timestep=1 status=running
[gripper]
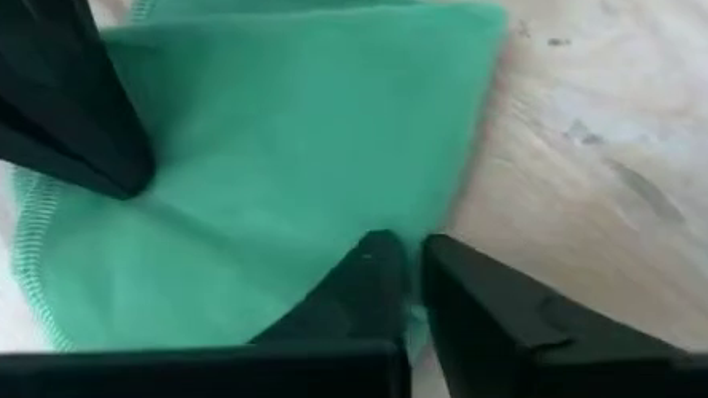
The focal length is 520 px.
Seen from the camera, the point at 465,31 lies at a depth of 11.2 cm.
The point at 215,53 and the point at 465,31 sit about 6.1 cm from each other.
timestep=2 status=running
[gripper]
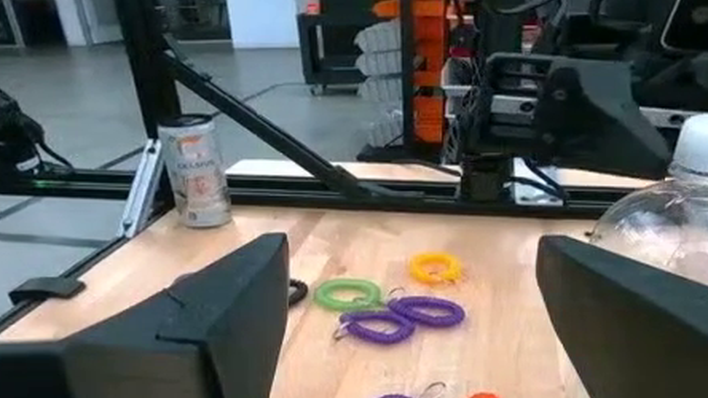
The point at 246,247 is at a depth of 9.9 cm.
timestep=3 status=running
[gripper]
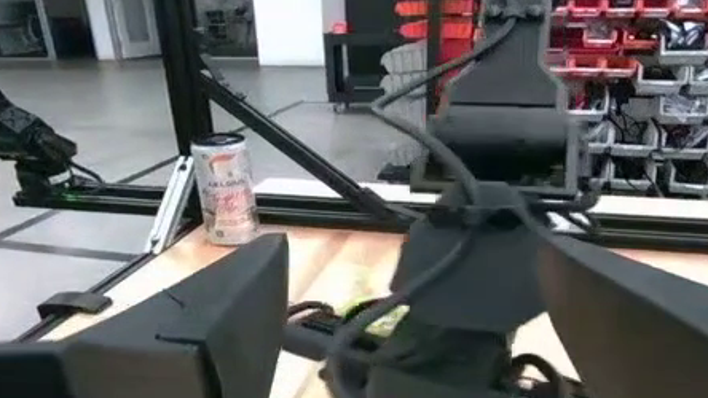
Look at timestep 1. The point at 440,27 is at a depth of 11.3 cm.
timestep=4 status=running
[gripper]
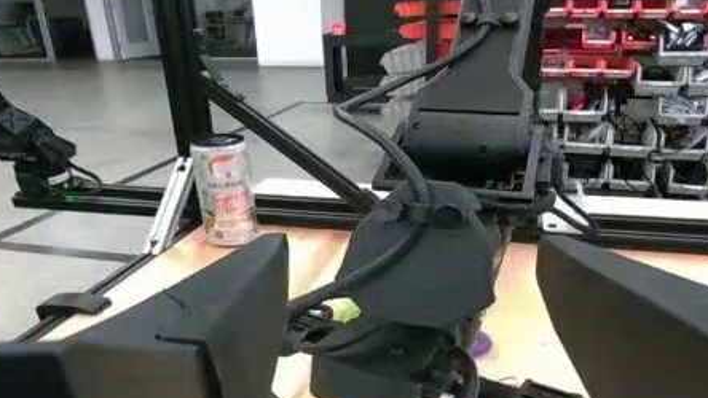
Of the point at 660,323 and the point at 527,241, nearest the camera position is the point at 660,323.
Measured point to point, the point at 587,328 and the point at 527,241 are 58.2 cm apart.
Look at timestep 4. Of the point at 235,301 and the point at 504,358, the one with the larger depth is the point at 504,358.
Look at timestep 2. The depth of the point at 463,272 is 55.9 cm.
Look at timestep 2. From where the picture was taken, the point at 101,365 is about 4.3 cm away.
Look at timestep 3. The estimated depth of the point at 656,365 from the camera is 8.0 cm.
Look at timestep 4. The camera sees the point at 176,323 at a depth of 7.1 cm.
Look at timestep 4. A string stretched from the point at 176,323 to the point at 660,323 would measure 6.6 cm.
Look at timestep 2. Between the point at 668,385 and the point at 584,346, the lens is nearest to the point at 668,385.
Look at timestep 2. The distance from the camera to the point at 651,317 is 8.0 cm.
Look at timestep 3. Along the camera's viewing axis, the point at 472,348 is 22.9 cm out.
